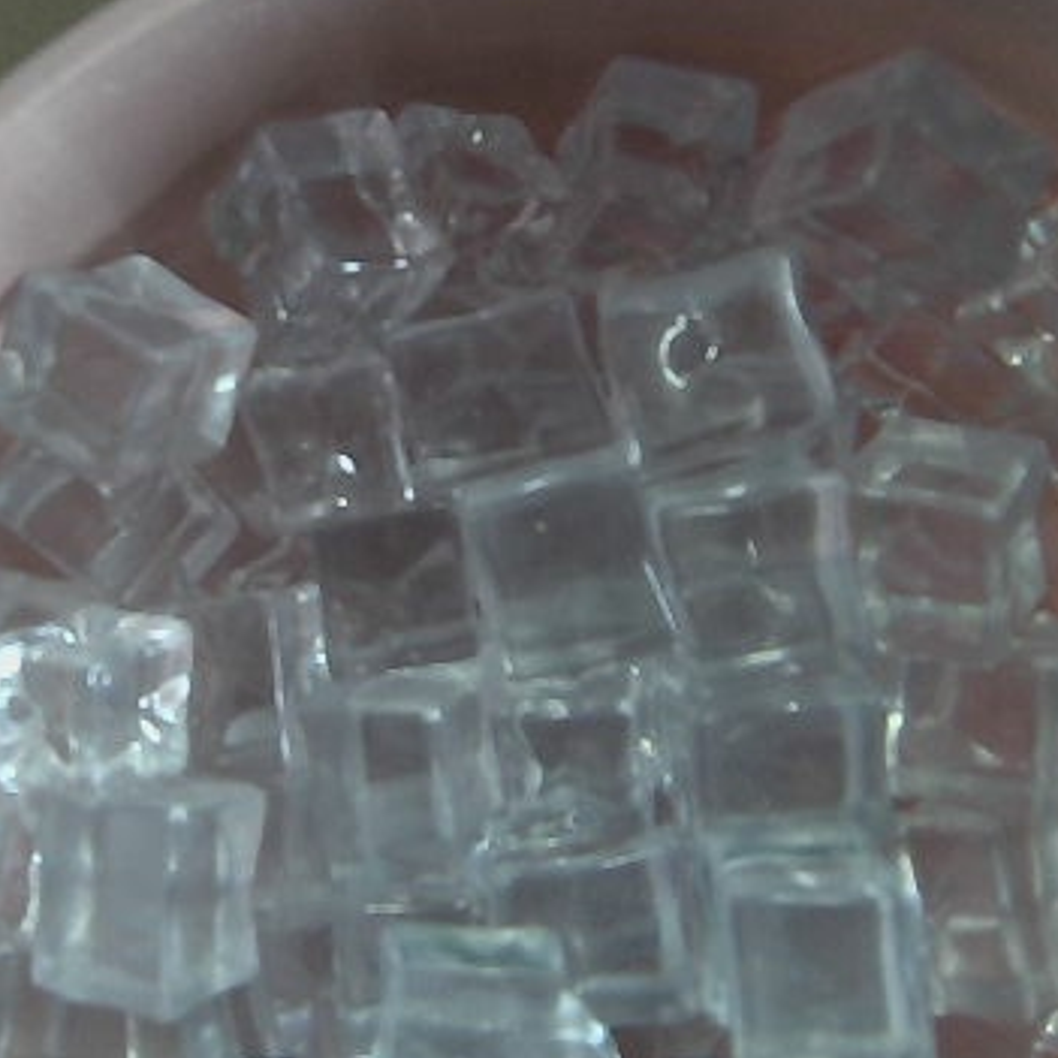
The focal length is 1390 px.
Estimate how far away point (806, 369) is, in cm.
16.8
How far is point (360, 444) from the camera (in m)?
0.17
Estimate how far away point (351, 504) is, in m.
0.17
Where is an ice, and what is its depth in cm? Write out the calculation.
Pixel: (712, 360)
Edge pixels: (610, 383), (814, 340)
Size in pixels = √((814 − 610)² + (383 − 340)²) = 208 px
Physical size ≈ 2.5 cm
Depth = focal length × physical size ÷ size in pixels = 1390 × 2.5 ÷ 208 = 16.7 cm
